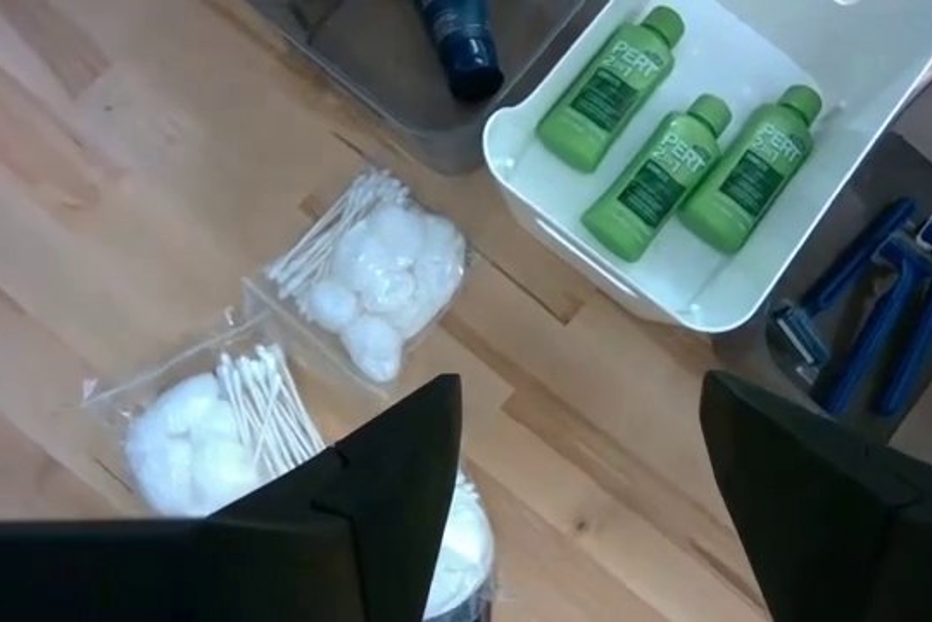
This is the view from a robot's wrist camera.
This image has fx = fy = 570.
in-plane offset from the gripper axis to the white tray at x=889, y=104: right: 15.1 centimeters / up: 5.3 centimeters
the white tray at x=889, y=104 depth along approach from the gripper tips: 18.0 centimeters
